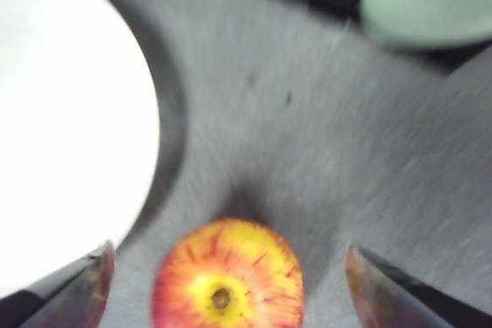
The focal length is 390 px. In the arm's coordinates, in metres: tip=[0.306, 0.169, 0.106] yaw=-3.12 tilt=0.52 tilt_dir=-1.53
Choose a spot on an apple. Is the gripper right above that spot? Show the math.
Apple: pixel (227, 297)
Spot straight below the gripper: (231, 251)
Gap right in the picture ~ -0.001 m
Gap up in the picture ~ -0.018 m
Picture right, in the arm's axes = (cos(yaw), sin(yaw)) = (cos(-3.12), sin(-3.12)) = (-1.000, -0.022)
Picture up, in the arm's axes = (-sin(yaw), cos(yaw)) = (0.022, -1.000)
Move = gap right * picture right + gap up * picture up = -0.001 * (-1.000, -0.022) + (-0.018) * (0.022, -1.000) = (0.001, 0.018) m
New position = tip + move = (0.306, 0.169) + (0.001, 0.018) = (0.307, 0.187) m
Distance to move = sqrt(0.001**2 + 0.018**2) = 0.018 m
Lined up (within 0.02 m)? 0.018 < 0.02, so yes
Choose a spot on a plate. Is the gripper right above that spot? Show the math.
Plate: pixel (54, 118)
Spot straight below the gripper: (231, 251)
Gap right in the picture ~ -0.102 m
Gap up in the picture ~ 0.072 m
Picture right, in the arm's axes = (cos(yaw), sin(yaw)) = (cos(-3.12), sin(-3.12)) = (-1.000, -0.022)
Picture up, in the arm's axes = (-sin(yaw), cos(yaw)) = (0.022, -1.000)
Move = gap right * picture right + gap up * picture up = -0.102 * (-1.000, -0.022) + 0.072 * (0.022, -1.000) = (0.104, -0.070) m
New position = tip + move = (0.306, 0.169) + (0.104, -0.070) = (0.410, 0.099) m
Distance to move = sqrt(0.104**2 + (-0.070)**2) = 0.125 m
Lined up (within 0.02 m)? 0.125 >= 0.02, so no
